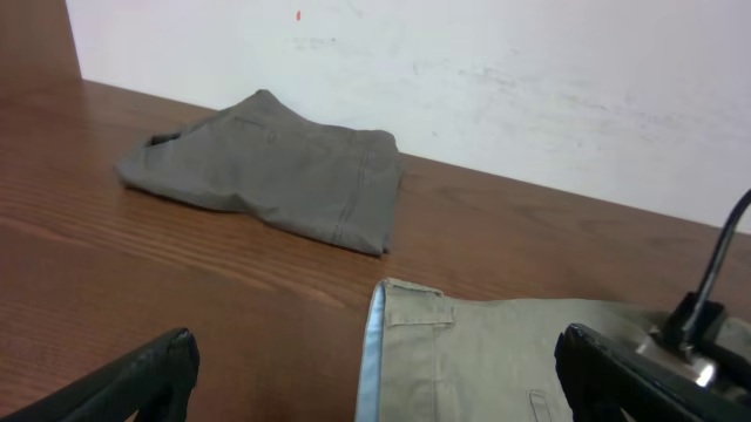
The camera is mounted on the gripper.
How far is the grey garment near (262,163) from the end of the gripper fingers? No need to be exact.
about 351 millimeters
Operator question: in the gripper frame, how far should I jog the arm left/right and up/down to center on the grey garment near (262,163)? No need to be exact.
left 125 millimeters, down 62 millimeters
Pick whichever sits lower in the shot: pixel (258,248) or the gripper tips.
the gripper tips
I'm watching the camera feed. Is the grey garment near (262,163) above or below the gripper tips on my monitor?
above
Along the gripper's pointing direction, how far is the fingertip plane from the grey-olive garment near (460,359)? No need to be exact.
about 138 millimeters
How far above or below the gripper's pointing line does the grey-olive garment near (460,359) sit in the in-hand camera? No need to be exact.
down 154 millimeters
